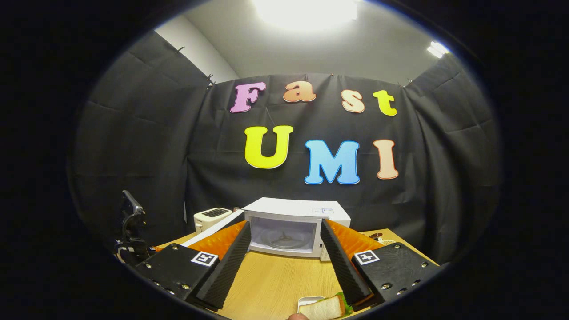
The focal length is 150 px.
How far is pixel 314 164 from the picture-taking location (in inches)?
33.55

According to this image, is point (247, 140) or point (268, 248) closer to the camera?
point (268, 248)

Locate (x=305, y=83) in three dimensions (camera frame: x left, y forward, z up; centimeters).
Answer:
(-15.8, 95.6, 71.3)

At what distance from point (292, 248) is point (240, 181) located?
1.893 feet

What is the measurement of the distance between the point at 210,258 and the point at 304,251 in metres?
0.508

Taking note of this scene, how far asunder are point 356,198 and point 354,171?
188 millimetres

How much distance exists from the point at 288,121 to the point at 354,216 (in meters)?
0.829

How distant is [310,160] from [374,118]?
0.602 m

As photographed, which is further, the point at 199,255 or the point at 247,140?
the point at 247,140

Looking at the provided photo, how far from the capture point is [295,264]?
0.398 metres

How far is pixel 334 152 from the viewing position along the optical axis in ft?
2.795

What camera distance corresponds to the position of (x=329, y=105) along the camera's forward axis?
0.907m

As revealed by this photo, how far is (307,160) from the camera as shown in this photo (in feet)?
2.826

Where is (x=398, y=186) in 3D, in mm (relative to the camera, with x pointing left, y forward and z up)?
(-770, 739, -185)

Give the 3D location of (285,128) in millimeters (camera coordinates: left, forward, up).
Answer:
(0, 906, 258)

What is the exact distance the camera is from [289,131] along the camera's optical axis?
2.951 ft

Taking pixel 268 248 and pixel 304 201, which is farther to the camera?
pixel 304 201

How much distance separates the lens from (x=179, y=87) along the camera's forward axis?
29.70 inches

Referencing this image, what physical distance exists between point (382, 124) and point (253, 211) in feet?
3.385

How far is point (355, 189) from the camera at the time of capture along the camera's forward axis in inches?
31.43

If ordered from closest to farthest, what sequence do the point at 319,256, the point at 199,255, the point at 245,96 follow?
the point at 199,255, the point at 319,256, the point at 245,96

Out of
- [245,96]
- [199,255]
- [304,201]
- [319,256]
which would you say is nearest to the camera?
[199,255]

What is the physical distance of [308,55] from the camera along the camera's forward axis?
1637mm
